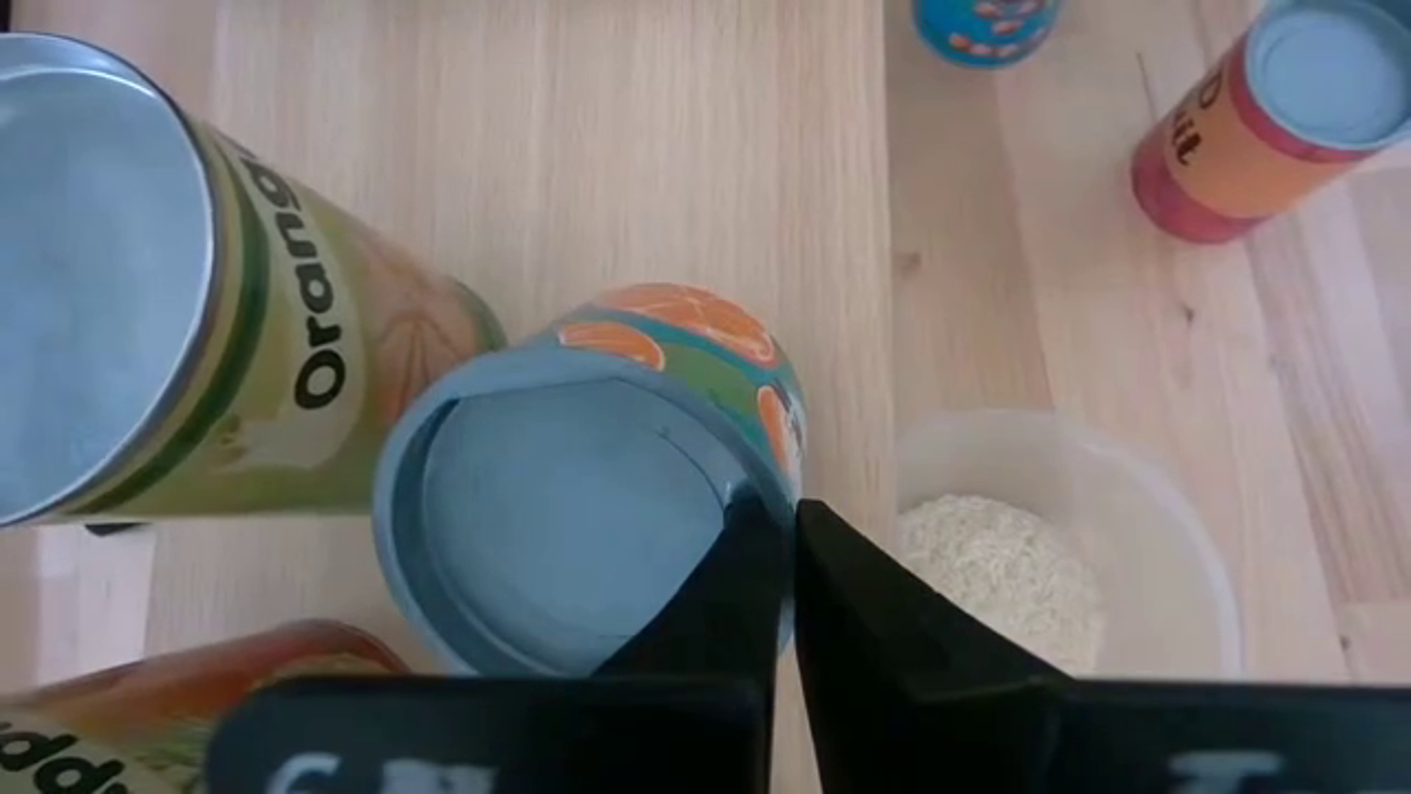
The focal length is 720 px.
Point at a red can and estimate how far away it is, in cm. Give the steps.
Position in the image: (1295, 109)
Edges: (1237, 42), (1322, 181)
Size in the image = √((1322 − 1237)² + (181 − 42)²) = 163 px
Real size ≈ 5.8 cm
Depth = focal length × real size / size in the image = 720 × 5.8 / 163 = 25.6 cm
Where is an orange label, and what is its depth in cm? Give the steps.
Position in the image: (1231, 173)
Edges: (1189, 93), (1294, 204)
Size in the image = √((1294 − 1189)² + (204 − 93)²) = 153 px
Real size ≈ 5.8 cm
Depth = focal length × real size / size in the image = 720 × 5.8 / 153 = 27.3 cm
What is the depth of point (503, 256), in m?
0.194
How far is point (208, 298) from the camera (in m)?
0.096
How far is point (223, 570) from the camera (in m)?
0.191
